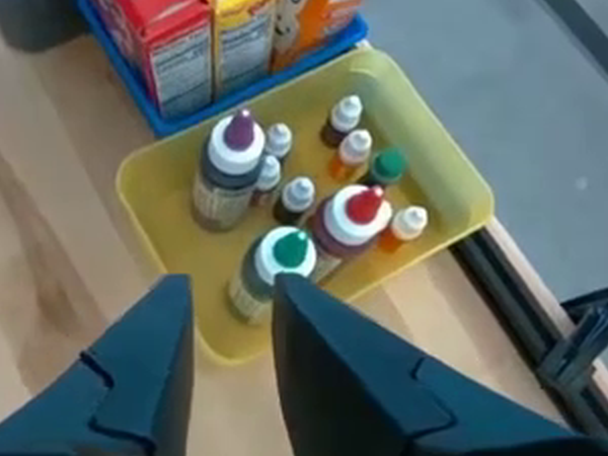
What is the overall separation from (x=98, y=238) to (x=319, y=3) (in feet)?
0.63

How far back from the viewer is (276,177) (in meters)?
0.40

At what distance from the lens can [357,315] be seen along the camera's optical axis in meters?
0.09

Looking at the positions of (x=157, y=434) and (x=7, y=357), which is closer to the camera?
(x=157, y=434)

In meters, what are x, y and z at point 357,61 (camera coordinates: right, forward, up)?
(0.031, 0.415, 0.102)

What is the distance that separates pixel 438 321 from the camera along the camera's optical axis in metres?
0.43

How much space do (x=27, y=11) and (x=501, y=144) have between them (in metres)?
1.31

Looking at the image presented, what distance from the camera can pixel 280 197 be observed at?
41.0 cm

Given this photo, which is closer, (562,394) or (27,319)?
(27,319)

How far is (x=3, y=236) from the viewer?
38.2 centimetres

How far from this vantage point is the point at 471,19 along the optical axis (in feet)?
5.45

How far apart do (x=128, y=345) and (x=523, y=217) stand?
4.914 feet

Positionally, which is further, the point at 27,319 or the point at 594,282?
the point at 594,282

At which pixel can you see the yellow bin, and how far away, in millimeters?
(454, 181), 409 millimeters

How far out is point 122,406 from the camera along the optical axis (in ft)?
0.21

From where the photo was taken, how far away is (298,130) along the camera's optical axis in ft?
1.47

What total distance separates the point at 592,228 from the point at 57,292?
4.497 ft

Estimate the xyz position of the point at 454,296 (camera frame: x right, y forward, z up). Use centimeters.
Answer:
(9.2, 44.3, -4.3)
